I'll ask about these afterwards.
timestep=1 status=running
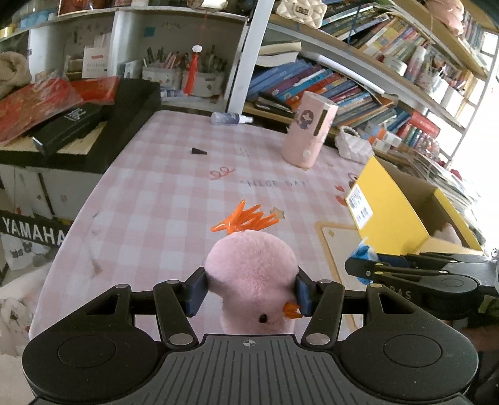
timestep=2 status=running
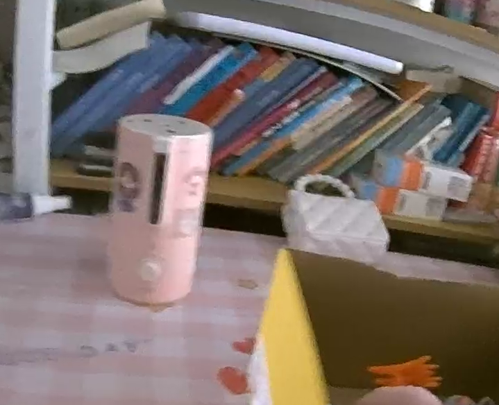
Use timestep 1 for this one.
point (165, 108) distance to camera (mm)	620
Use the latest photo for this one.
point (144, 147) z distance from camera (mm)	420
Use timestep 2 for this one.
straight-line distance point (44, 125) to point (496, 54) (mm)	657
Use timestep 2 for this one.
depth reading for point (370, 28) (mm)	776
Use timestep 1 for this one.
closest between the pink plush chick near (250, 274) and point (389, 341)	point (389, 341)
